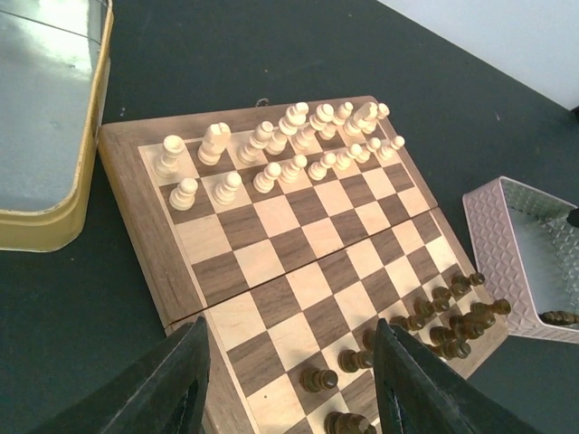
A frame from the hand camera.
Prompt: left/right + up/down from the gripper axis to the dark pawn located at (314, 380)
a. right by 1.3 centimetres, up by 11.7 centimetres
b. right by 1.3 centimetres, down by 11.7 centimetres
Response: b

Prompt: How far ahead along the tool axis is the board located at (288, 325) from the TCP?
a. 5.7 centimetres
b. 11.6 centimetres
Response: b

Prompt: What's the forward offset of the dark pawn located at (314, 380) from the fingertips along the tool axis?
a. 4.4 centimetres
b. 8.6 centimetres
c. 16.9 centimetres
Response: b

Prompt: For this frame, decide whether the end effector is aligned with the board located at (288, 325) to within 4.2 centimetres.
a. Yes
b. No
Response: b

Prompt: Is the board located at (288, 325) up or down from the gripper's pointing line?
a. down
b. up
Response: a

